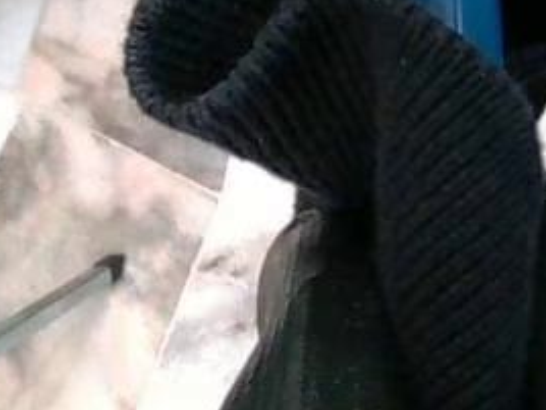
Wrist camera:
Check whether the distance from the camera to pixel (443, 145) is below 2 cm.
no
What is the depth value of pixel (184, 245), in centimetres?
I'd estimate 93.2 cm.
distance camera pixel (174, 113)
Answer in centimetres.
Roughly 7.3 cm.
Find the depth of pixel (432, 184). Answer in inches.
2.4 in.
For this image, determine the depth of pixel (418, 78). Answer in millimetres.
60 mm from the camera.
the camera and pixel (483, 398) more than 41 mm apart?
yes
